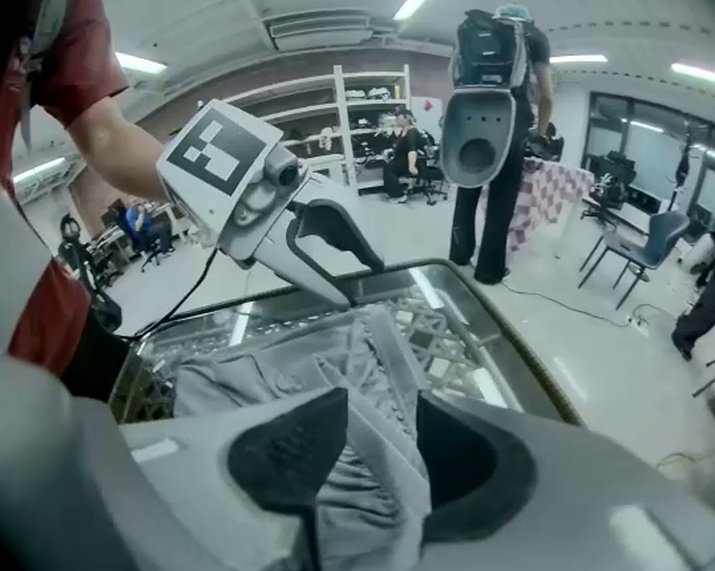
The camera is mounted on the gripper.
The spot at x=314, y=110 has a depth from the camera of 2.52m.
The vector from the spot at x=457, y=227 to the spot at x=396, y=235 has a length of 0.77m.
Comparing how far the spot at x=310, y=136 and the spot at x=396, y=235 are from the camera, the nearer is the spot at x=396, y=235.
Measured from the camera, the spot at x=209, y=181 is 0.12m away.
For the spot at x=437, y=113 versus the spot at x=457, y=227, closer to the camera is the spot at x=457, y=227.
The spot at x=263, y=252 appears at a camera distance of 0.16m.
